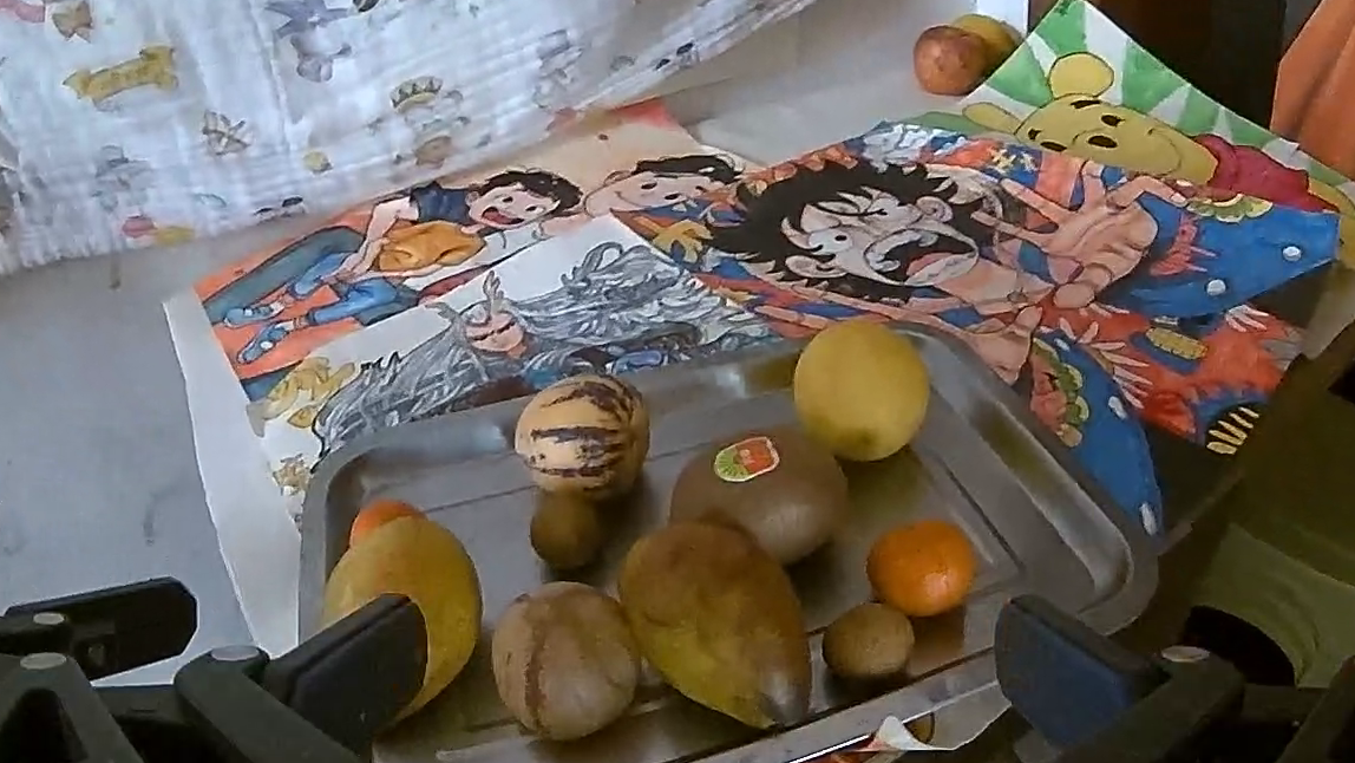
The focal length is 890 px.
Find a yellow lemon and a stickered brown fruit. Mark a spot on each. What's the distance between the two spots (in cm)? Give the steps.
Yellow lemon: at (861, 389), depth: about 35.1 cm
Stickered brown fruit: at (760, 499), depth: about 29.8 cm
Difference across the image: about 5.7 cm
Depth difference = 35.1 - 29.8 = 5.3 cm
Distance = sqrt(difference across the image^2 + depth difference^2) = sqrt(5.7^2 + 5.3^2) = 7.8 cm
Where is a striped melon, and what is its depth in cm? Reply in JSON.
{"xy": [580, 448], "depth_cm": 33.3}
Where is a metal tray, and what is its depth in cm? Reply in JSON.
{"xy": [1055, 499], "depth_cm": 33.3}
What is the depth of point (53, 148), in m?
0.431
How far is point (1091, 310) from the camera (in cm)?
45.4
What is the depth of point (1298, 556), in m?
0.646
